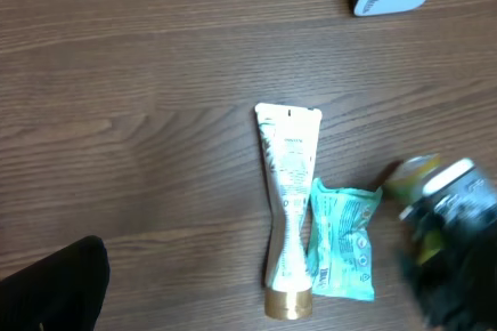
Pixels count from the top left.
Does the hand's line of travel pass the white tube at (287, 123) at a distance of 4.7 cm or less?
no

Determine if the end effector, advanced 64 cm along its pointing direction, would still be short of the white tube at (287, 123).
no

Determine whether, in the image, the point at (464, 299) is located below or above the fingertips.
below

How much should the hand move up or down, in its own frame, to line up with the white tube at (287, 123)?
down 9.7 cm

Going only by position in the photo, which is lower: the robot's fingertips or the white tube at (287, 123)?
the robot's fingertips

